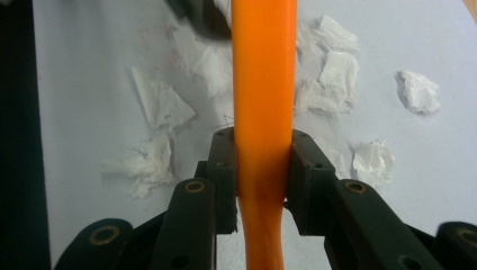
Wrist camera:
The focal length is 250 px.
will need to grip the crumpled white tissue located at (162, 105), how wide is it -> Just about 3.0cm.
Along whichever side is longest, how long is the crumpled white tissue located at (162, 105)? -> Looks like 5.9cm.
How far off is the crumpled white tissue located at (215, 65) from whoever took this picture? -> 22.7cm from the camera.
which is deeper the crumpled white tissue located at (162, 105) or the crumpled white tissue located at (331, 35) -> The crumpled white tissue located at (331, 35) lies farther out.
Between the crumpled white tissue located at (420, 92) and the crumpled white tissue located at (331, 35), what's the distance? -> roughly 11.3cm
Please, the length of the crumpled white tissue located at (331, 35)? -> About 4.8cm.
